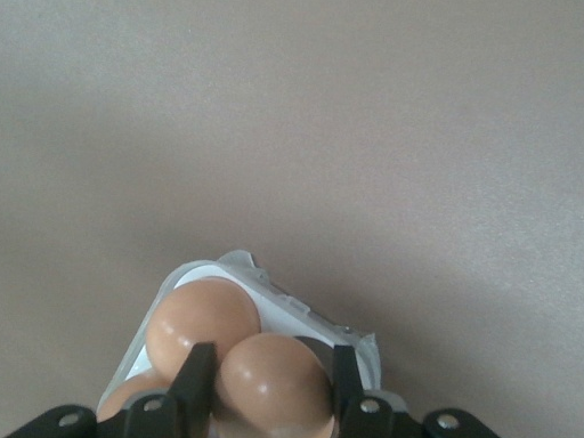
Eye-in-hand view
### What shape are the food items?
They are rounded ovals.

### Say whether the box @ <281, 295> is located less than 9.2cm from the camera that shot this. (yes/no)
No

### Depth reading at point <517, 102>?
18.9cm

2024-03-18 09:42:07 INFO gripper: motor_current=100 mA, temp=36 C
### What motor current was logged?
100 mA

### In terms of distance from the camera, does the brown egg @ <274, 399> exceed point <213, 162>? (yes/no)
No

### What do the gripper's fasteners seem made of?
Metal

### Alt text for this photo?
Brown eggs in a pale carton on a plain surface, with black gripper fingers at the bottom edge.

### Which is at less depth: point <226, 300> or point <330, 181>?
Point <226, 300>

